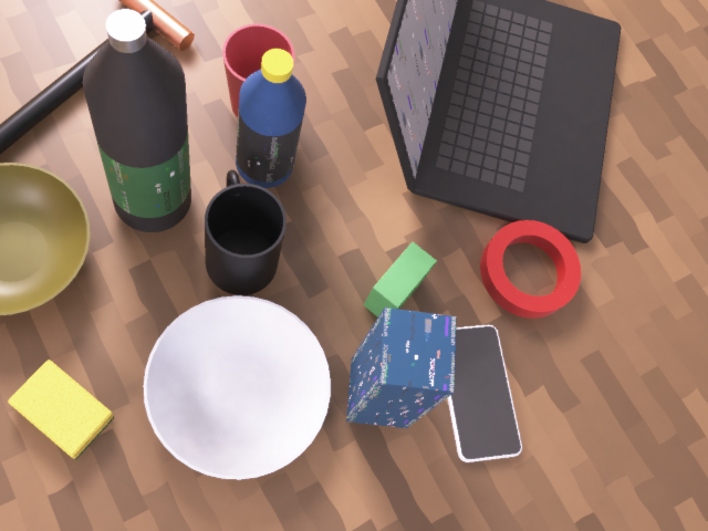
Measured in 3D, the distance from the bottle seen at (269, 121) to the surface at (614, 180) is 469 mm.
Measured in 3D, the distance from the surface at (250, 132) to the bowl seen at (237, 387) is 269 mm.
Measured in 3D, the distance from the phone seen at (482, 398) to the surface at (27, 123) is 596 mm.
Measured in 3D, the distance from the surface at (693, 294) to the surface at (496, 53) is 390 mm.
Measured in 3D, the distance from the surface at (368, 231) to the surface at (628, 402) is 353 mm.
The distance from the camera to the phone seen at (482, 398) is 881 mm.
